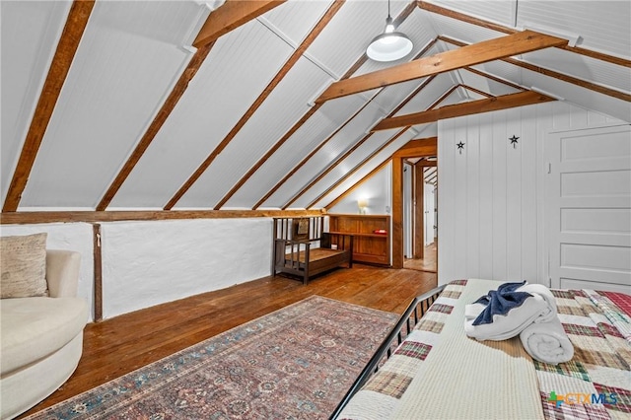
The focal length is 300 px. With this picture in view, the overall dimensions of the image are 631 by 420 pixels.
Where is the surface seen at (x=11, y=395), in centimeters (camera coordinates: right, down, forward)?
(-159, 97, 156)

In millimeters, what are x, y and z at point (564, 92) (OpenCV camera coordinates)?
(2635, -1247, 3152)

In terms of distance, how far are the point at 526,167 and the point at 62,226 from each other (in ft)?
16.6

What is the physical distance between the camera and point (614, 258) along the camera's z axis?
127 inches

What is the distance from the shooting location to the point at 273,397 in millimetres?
1833

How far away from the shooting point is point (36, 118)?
2.02 meters

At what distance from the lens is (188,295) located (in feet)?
12.3

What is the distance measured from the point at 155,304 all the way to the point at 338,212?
3852mm

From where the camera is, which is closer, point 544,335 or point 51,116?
point 544,335

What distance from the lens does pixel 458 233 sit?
407 centimetres

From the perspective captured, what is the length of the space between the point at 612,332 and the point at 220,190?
3.74m

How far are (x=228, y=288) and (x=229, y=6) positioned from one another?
3.37m

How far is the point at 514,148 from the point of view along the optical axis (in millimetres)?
3729

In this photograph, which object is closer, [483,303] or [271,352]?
[483,303]

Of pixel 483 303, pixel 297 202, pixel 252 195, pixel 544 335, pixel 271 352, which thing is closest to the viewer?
pixel 544 335

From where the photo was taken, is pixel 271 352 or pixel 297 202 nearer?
pixel 271 352

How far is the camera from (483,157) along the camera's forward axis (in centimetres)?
391

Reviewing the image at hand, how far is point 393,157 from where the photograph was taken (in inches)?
220

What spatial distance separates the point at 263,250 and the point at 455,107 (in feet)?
11.3

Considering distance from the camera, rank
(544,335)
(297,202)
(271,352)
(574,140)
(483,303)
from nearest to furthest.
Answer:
(544,335), (483,303), (271,352), (574,140), (297,202)

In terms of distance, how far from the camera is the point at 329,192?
596 cm

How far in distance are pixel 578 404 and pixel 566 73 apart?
300cm

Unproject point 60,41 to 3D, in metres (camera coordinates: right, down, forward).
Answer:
(-1.51, -0.99, 1.76)
